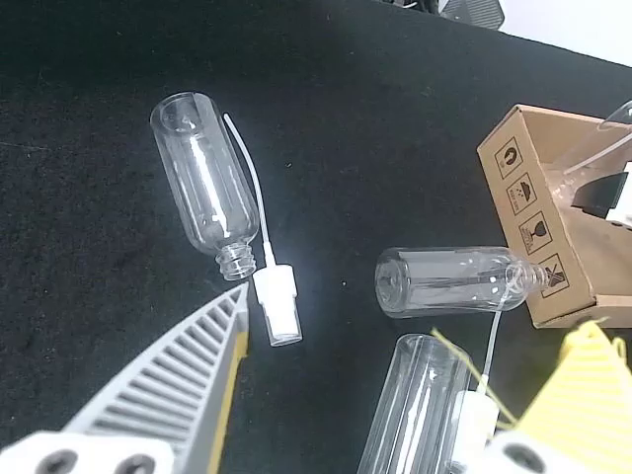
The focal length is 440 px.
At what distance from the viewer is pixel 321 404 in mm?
259

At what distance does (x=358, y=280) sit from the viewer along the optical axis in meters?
0.31

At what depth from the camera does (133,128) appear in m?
0.36

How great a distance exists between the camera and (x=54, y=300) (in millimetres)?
271

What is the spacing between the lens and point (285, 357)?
272 millimetres

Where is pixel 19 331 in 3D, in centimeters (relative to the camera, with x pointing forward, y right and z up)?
(25.7, -17.1, -5.3)

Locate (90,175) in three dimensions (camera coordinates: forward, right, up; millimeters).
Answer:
(332, -168, 48)

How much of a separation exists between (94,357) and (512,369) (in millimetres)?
254

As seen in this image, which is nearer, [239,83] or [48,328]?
[48,328]

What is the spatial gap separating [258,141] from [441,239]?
0.557ft

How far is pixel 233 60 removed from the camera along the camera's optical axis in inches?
16.53

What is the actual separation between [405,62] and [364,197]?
0.20 meters

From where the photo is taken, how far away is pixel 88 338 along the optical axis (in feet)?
0.86

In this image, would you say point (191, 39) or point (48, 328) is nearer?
point (48, 328)

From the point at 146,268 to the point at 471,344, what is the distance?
0.22m

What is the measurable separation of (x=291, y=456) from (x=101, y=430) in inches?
7.13

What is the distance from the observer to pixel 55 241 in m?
0.30

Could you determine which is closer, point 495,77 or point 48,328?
point 48,328

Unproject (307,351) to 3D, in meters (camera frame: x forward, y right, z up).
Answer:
(0.276, -0.005, -0.069)

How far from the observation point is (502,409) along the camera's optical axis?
27.0cm

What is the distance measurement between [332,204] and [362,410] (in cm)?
15.2
